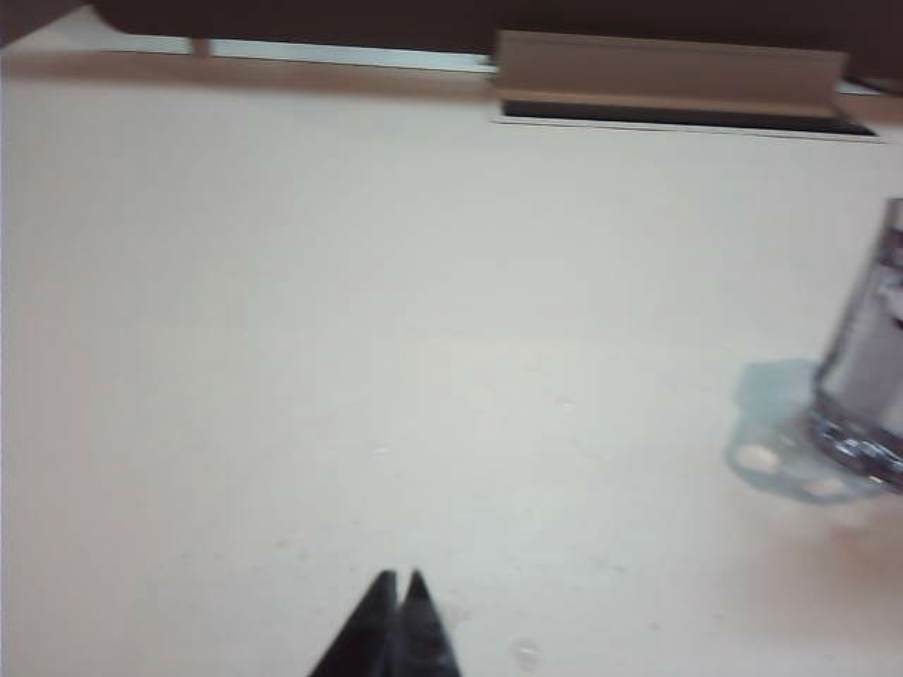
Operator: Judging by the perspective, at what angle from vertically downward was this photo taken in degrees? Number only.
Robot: 52
